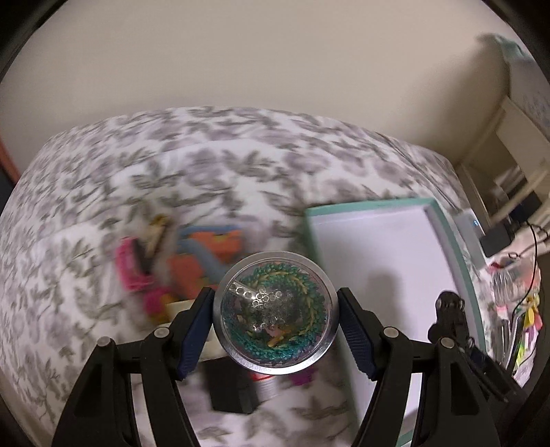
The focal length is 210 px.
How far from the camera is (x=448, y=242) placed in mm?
243

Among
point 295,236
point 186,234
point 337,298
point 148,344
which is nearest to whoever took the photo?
point 148,344

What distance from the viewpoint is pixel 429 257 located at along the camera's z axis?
0.24 metres

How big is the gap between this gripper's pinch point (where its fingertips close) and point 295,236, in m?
0.12

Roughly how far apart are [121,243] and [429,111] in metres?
0.62

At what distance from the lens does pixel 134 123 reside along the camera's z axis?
1.114ft

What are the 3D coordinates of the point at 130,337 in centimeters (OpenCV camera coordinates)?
(-15.4, 10.9, 16.8)

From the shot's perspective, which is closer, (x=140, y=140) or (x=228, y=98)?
(x=140, y=140)

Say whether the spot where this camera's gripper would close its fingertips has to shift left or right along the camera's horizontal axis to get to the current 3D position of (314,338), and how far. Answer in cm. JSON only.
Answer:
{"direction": "right", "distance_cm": 2.2}

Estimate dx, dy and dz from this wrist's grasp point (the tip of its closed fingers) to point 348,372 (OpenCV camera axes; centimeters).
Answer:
(7.4, 10.0, 3.6)

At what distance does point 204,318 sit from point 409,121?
0.53 meters

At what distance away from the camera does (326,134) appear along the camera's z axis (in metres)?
0.34

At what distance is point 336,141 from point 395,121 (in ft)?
0.60

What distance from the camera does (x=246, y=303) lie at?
10.8 centimetres

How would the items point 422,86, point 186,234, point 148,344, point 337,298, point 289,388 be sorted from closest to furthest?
1. point 148,344
2. point 337,298
3. point 289,388
4. point 186,234
5. point 422,86

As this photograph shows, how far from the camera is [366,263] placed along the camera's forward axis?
0.760ft

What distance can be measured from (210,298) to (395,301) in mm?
210

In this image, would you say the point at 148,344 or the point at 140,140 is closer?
the point at 148,344

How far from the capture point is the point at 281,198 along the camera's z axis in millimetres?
266

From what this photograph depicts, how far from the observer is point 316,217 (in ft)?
0.79

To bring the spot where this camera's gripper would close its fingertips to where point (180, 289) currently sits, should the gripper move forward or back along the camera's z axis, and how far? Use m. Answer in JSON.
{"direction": "forward", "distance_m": 0.037}

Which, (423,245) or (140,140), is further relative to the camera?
(140,140)

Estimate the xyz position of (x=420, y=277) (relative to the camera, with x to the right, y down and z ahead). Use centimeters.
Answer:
(19.5, 5.5, 22.7)

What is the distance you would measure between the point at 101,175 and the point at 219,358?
35.0 centimetres

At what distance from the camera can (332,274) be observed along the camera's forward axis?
0.729ft

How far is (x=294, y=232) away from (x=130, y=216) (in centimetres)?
21.8

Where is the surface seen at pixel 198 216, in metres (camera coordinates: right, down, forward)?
(-0.092, -0.024, 0.244)
